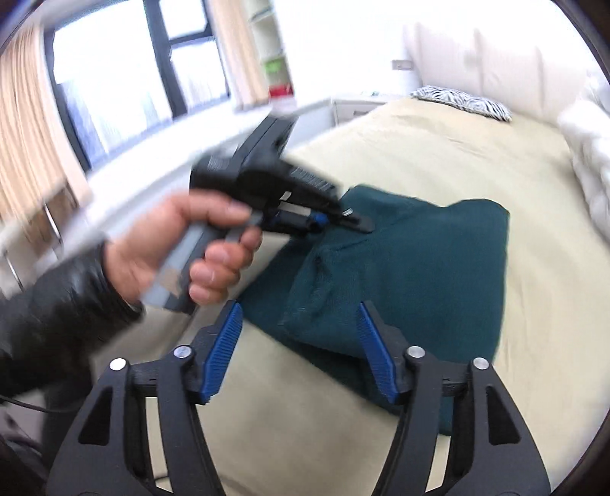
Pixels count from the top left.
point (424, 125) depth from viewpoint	53.9 centimeters
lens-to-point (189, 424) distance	4.1 centimeters
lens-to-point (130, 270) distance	15.2 centimeters
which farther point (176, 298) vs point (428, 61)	Point (428, 61)
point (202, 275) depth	15.5 centimeters
